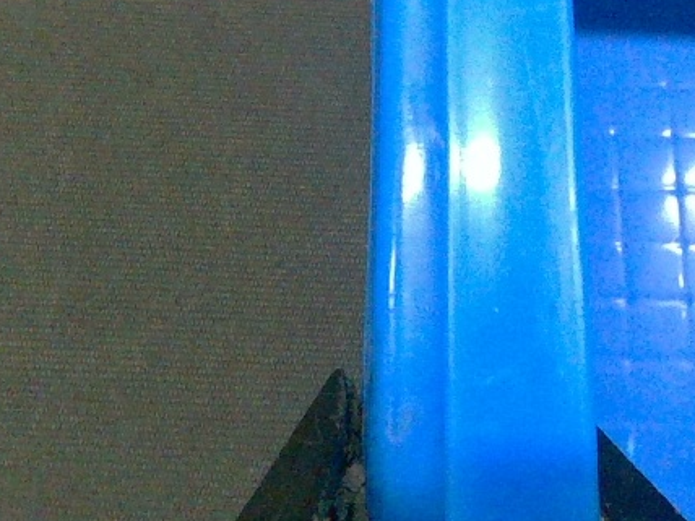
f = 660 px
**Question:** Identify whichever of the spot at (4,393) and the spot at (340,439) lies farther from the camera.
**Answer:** the spot at (4,393)

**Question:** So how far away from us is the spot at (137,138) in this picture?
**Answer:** 250 mm

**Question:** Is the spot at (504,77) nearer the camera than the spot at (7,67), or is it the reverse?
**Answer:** the spot at (504,77)

